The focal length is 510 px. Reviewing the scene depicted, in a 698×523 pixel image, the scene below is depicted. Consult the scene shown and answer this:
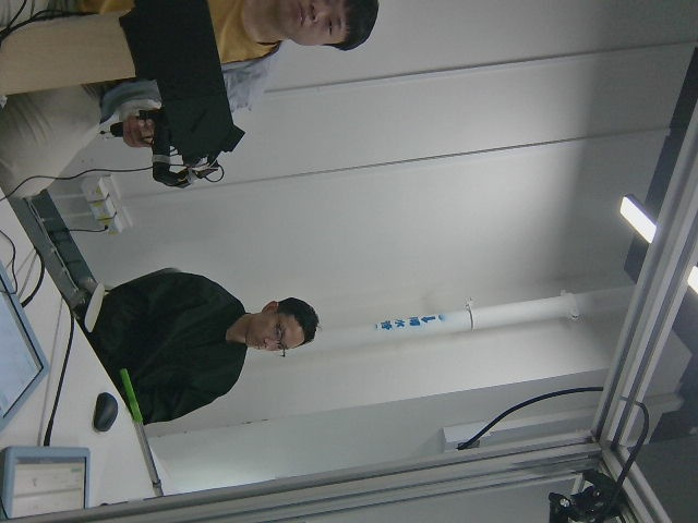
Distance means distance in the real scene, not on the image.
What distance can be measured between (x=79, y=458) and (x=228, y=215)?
63.53 inches

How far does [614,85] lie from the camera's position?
8.147ft

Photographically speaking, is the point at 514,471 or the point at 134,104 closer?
the point at 514,471

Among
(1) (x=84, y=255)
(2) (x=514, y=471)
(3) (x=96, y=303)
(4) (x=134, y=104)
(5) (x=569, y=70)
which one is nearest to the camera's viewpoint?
(2) (x=514, y=471)

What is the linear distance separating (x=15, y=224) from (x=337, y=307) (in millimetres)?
2054

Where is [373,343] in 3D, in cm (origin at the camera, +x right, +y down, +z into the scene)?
(13.1, 43.4, 277.6)

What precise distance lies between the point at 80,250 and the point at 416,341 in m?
1.857

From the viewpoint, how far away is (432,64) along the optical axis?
2.338m

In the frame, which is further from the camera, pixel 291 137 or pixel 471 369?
pixel 471 369

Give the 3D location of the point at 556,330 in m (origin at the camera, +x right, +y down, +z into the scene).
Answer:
(1.155, 0.370, 2.830)

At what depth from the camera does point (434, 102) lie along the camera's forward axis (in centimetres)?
243.2

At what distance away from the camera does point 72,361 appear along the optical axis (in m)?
1.277

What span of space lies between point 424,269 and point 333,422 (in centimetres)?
100.0

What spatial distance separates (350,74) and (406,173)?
1.884 feet

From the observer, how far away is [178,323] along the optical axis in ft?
5.926

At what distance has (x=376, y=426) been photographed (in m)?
2.704

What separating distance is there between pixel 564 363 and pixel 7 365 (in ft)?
8.261

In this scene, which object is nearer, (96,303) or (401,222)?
(96,303)

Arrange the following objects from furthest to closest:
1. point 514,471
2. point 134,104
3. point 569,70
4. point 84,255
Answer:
1. point 84,255
2. point 569,70
3. point 134,104
4. point 514,471

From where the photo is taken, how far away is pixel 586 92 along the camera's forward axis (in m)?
2.484

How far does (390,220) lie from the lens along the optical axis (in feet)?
9.033

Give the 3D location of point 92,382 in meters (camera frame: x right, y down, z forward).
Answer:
(-0.691, 0.319, 1.361)

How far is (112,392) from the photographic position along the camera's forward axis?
4.818 feet
